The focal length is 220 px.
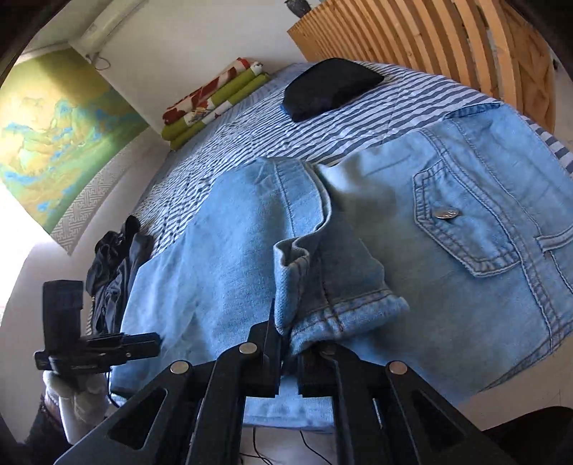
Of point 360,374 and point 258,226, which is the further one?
point 258,226

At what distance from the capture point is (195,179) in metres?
0.53

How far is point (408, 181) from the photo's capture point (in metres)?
0.16

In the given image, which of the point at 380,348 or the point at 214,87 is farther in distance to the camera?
the point at 214,87

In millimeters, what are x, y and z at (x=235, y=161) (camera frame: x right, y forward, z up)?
(-108, 435, 182)

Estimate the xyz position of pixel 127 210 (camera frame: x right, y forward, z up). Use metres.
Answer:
(-0.958, 1.066, 0.224)

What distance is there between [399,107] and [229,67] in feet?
5.15

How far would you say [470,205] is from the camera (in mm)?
108

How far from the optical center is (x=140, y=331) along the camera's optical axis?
0.838ft

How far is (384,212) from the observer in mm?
154

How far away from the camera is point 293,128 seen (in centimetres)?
37.1

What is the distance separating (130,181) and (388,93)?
148.9 cm

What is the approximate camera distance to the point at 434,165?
0.14 m

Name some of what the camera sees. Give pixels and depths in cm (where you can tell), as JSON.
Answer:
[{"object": "wall hanging", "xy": [61, 132]}, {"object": "folded blankets", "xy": [214, 103], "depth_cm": 117.2}]

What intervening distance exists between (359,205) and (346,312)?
0.10m

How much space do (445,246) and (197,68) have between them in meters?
2.03

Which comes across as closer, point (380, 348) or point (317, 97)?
point (380, 348)

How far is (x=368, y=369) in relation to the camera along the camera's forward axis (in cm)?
6.7
